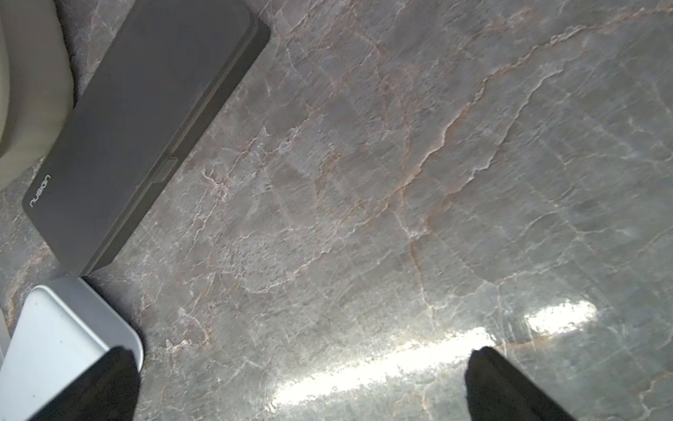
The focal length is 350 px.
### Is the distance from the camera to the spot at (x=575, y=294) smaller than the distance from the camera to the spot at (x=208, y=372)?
Yes.

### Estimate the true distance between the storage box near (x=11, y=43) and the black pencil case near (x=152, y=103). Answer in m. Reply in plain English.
In the real scene, the storage box near (x=11, y=43) and the black pencil case near (x=152, y=103) are separated by 0.093 meters, point to point.

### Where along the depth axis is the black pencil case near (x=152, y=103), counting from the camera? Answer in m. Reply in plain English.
The z-distance from the camera to the black pencil case near (x=152, y=103) is 0.183 meters.

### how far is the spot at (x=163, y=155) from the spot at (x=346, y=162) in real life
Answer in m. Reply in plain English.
The direct distance between the spot at (x=346, y=162) and the spot at (x=163, y=155) works out to 0.103 meters.

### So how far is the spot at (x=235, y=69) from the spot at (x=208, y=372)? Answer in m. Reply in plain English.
The vector from the spot at (x=235, y=69) to the spot at (x=208, y=372) has a length of 0.176 meters.

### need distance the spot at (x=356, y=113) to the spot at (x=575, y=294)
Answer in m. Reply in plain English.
The spot at (x=356, y=113) and the spot at (x=575, y=294) are 0.125 meters apart.

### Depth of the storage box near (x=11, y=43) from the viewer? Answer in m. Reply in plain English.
The distance between the camera and the storage box near (x=11, y=43) comes out to 0.177 meters.

